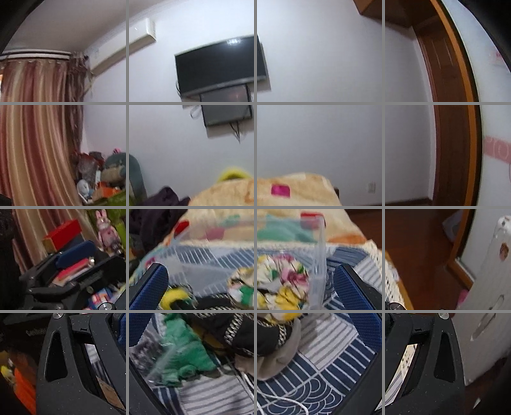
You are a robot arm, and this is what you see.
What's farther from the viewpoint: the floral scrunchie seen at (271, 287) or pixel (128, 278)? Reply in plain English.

When the floral scrunchie seen at (271, 287) and pixel (128, 278) are compared by camera distance, the farther is pixel (128, 278).

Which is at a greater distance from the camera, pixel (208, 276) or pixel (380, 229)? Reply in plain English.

From the camera's viewpoint, the farther of pixel (208, 276) and pixel (380, 229) is pixel (380, 229).

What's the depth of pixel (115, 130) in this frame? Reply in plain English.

The estimated depth of pixel (115, 130) from the camera is 152.6 centimeters.

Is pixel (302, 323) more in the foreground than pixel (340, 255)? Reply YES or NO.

YES.

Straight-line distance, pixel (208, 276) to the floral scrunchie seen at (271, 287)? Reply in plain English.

Measured in 3D, the distance from pixel (208, 276) to the floral scrunchie seen at (271, 287) is 10.0 centimeters.

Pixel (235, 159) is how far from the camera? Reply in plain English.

The z-distance from the camera to pixel (235, 159) is 159.8 centimeters.

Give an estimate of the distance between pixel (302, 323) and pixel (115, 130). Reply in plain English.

As the crow flies, pixel (302, 323) to pixel (115, 130) is 215.6 centimeters.

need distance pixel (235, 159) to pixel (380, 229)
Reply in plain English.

A string stretched from pixel (235, 159) to pixel (380, 229) would measure 136.9 centimeters.

